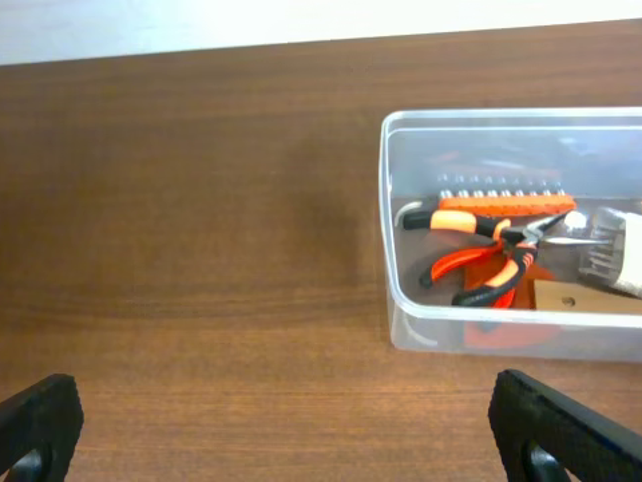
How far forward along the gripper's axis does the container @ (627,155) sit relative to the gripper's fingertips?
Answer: roughly 0.300m
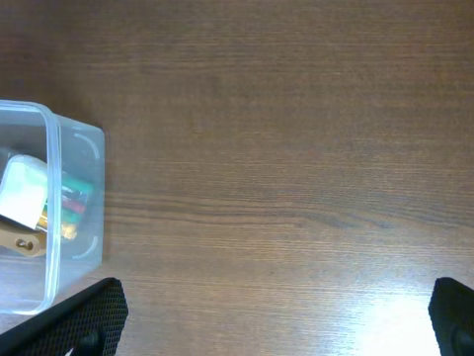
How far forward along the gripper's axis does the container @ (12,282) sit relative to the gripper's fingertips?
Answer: roughly 0.221m
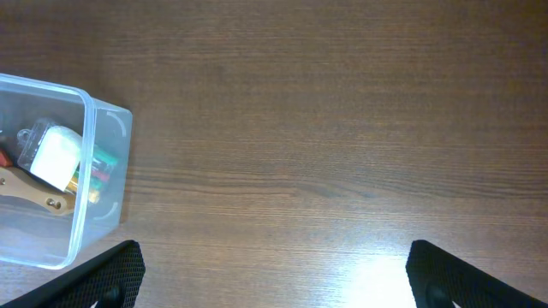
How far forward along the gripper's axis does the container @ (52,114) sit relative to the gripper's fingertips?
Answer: roughly 0.288m
